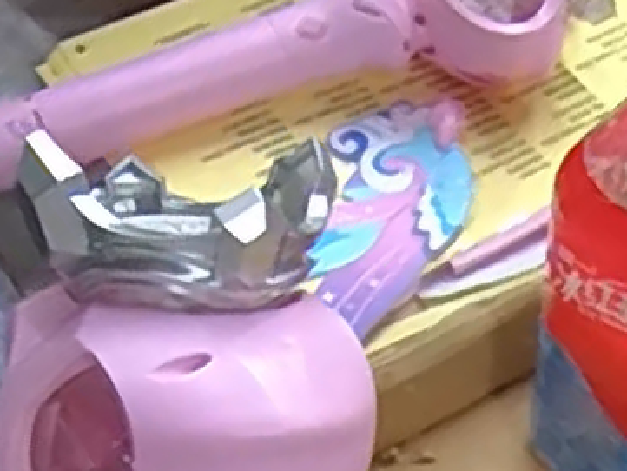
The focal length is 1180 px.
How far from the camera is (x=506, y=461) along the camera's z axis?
0.495m

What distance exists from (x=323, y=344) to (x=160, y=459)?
0.049m

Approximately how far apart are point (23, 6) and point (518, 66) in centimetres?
25.8

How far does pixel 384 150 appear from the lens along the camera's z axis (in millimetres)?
575

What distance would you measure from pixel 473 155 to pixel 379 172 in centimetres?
4.7

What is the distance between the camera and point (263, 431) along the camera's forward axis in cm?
24.4

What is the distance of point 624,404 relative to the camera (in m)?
0.416

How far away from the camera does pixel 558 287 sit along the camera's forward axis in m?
0.408

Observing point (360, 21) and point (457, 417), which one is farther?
point (360, 21)

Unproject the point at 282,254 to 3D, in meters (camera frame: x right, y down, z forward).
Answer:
(-0.007, 0.004, 0.266)

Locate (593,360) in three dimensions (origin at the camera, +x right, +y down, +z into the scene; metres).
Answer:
(0.100, 0.045, 0.417)

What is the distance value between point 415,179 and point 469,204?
3.2 centimetres

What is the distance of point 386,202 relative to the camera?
55.8cm

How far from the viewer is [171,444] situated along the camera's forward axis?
9.38 inches

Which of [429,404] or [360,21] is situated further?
[360,21]

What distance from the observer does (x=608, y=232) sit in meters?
0.380

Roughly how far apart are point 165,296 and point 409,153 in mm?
325

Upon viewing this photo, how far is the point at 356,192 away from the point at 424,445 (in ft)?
0.419

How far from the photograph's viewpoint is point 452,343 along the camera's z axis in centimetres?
48.8

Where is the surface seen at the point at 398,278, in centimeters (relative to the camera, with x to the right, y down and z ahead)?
(3.8, 2.0, 52.9)
